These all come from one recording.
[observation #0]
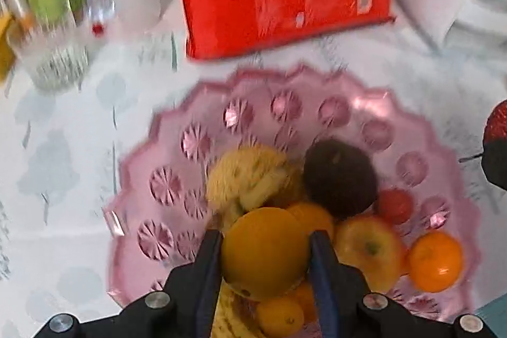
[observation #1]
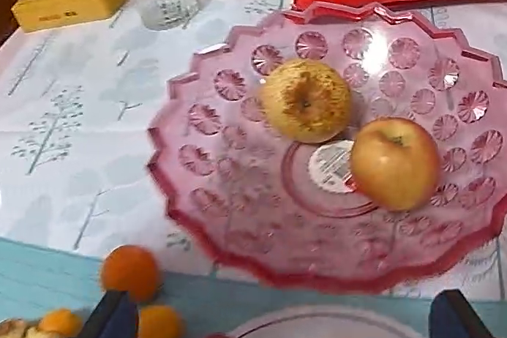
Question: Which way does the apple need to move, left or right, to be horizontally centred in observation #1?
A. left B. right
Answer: A.

